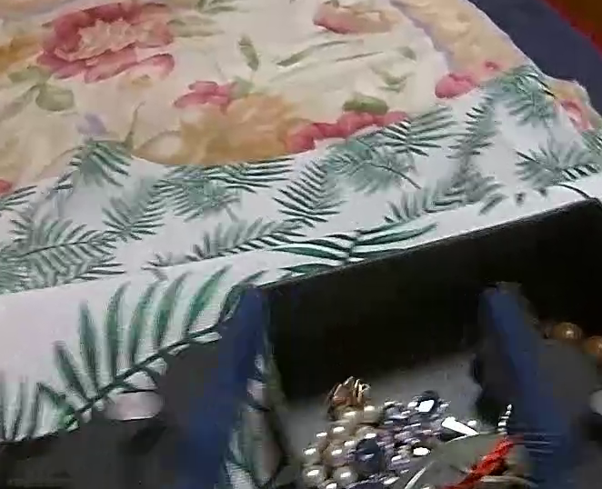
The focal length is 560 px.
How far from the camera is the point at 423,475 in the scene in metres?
0.14

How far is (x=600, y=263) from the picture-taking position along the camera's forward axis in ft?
0.59

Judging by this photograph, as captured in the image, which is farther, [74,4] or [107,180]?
[74,4]

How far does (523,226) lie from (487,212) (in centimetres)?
8.0

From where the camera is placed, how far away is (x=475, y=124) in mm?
590

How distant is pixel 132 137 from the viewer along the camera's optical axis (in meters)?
0.74

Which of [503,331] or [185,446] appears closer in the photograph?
[185,446]

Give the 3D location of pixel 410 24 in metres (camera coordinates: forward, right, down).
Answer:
(0.946, 0.195, -0.399)

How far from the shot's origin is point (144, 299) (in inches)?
8.93

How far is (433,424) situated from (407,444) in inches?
0.41

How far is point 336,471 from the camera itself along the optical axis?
0.17 meters

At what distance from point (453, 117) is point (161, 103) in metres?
0.42

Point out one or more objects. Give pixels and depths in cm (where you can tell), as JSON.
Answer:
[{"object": "red cord", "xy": [469, 475]}, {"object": "jewelry tray", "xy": [469, 256], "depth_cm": 17.5}]

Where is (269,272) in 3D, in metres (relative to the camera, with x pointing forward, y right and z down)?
(0.232, -0.013, 0.012)

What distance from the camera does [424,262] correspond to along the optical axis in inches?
6.74

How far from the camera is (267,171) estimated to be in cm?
67.4

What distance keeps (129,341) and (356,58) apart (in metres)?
0.74

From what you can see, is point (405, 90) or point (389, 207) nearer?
point (389, 207)
